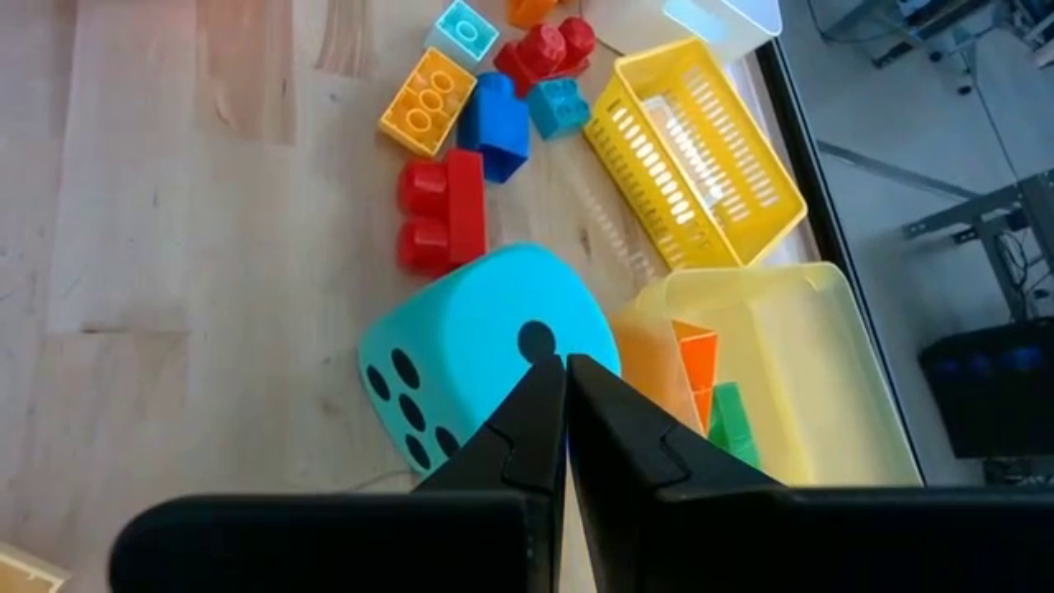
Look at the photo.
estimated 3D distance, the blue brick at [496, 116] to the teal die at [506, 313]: 14.3 centimeters.
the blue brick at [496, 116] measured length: 6.2 centimeters.
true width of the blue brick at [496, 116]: 3.9 centimeters.
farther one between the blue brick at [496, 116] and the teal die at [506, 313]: The blue brick.
